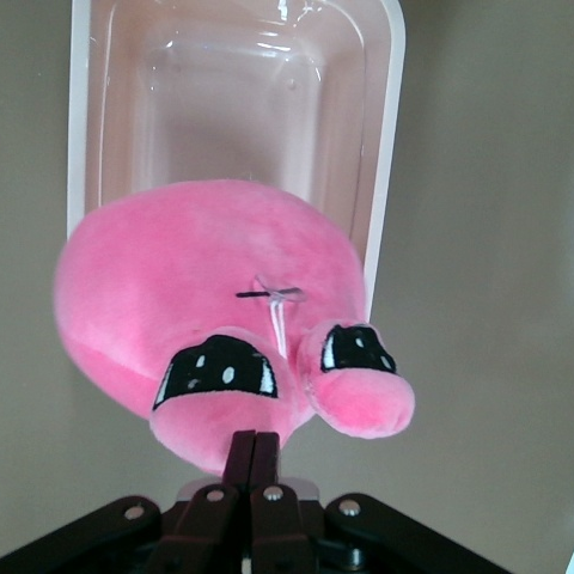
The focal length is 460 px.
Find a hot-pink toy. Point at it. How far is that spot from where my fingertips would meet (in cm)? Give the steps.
Where the fingertips would meet: pixel (255, 457), depth ≈ 16.4 cm
Hot-pink toy: pixel (209, 298), depth ≈ 22.0 cm
Forward = object depth - fingertip depth = 22.0 - 16.4 = 5.6 cm
Right of the fingertips ≈ -2.5 cm
Down from the fingertips ≈ -5.5 cm
Straight-line distance = √(forward² + right² + down²) = √(5.6² + (-2.5)² + (-5.5)²) = 8.2 cm
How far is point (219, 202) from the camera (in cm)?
24.3
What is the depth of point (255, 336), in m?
0.194
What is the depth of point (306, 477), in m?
0.565
